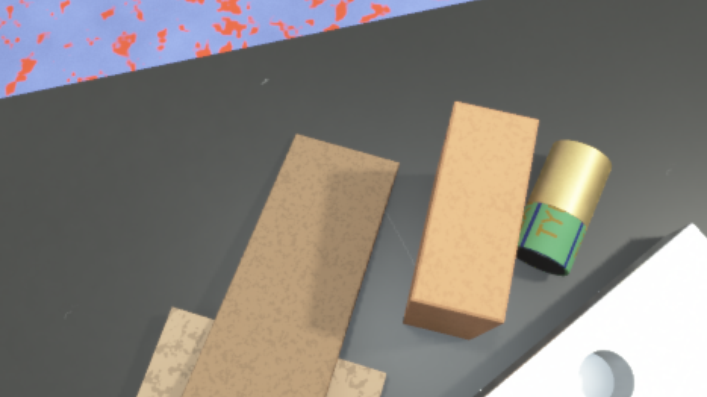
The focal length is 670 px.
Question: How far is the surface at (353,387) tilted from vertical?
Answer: 90°

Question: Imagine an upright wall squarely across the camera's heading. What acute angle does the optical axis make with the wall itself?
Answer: 15°

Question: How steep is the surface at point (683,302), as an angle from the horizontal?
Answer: 0°

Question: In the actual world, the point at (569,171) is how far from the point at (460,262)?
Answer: 3.5 inches

